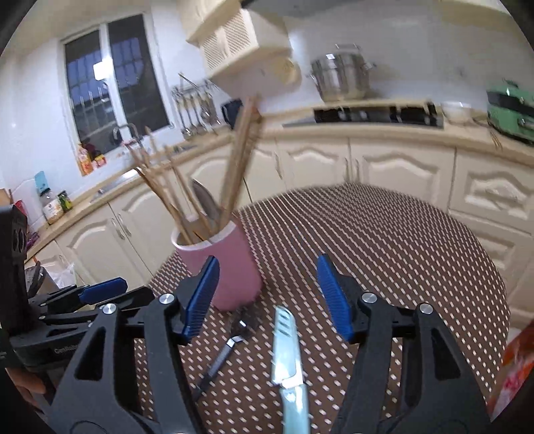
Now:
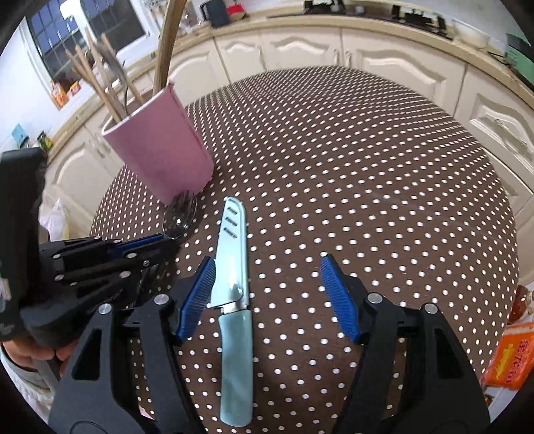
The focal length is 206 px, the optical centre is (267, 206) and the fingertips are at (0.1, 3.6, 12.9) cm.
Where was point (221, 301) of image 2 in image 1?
[279, 378]
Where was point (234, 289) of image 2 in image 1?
[290, 368]
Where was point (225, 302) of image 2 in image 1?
[283, 378]
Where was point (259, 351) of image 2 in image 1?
[317, 419]
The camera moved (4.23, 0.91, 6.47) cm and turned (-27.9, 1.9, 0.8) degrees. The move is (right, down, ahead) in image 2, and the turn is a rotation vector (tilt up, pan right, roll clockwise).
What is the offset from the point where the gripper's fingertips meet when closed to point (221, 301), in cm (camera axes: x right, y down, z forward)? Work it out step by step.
Match in image 1: (279, 378)
Lens distortion: too large to triangulate
Estimated depth ≈ 13.1 cm
Right of the camera ≈ -3.3 cm
Down from the camera ≈ 6.7 cm
From the fingertips = (right, down, depth) - fingertips = (-3.3, 6.7, 13.1) - (0.1, 3.6, 12.9) = (-3.4, 3.1, 0.2) cm
Between the fingers? no
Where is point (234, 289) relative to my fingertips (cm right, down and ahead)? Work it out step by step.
Match in image 1: (290, 368)
Lens distortion: too large to triangulate
Estimated depth ≈ 13.4 cm
Right of the camera ≈ -2.3 cm
Down from the camera ≈ 5.8 cm
From the fingertips = (right, down, depth) - fingertips = (-2.3, 5.8, 13.4) - (0.1, 3.6, 12.9) = (-2.4, 2.2, 0.5) cm
Between the fingers? no
